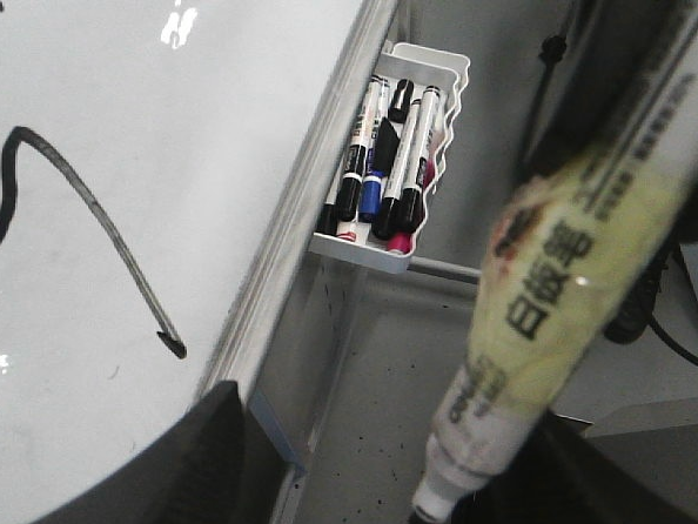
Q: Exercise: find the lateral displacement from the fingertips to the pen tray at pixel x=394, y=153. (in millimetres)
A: 26 to the right
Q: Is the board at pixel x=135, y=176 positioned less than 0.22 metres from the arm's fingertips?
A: Yep
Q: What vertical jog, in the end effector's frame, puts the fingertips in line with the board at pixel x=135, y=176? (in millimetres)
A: 27 up
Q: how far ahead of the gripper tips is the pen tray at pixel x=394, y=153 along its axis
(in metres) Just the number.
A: 0.382
